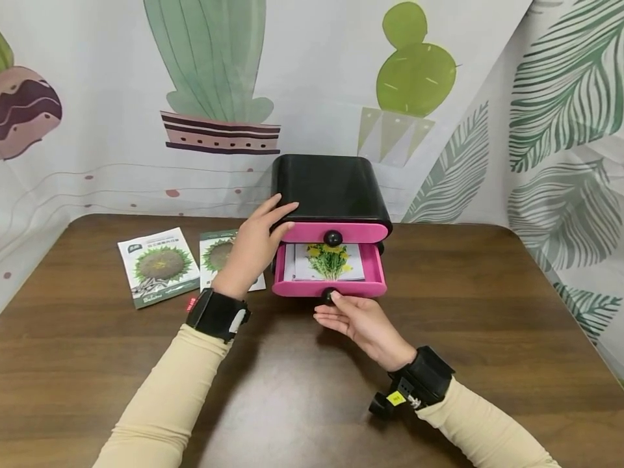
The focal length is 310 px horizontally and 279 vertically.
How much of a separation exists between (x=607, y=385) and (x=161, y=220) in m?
0.893

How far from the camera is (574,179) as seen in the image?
0.526 metres

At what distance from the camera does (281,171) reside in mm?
567

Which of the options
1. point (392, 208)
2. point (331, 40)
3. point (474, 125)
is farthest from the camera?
point (392, 208)

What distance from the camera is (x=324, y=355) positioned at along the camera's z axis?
0.498 metres

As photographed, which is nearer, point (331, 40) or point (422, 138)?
point (331, 40)

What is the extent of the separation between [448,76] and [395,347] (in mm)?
444

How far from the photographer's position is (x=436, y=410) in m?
0.360

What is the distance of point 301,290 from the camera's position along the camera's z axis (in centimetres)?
47.6

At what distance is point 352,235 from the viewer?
48.4 centimetres

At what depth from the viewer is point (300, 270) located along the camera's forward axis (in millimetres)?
524

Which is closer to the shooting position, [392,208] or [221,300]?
[221,300]

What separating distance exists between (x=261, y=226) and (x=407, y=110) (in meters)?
0.326

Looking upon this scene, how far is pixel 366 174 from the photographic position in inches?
21.57

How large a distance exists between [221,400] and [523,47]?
27.92 inches

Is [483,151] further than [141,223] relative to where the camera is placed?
No

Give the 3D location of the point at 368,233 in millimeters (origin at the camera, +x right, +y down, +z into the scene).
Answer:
(90, -1, 487)

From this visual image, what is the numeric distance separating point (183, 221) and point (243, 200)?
0.478ft

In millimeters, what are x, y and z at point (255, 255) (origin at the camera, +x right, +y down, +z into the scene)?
(-73, 31, 408)

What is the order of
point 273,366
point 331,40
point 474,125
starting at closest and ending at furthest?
1. point 331,40
2. point 273,366
3. point 474,125

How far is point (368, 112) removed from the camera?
20.42 inches

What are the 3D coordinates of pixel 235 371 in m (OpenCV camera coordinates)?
(-0.114, 0.230, 0.476)

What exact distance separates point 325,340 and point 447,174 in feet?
1.403
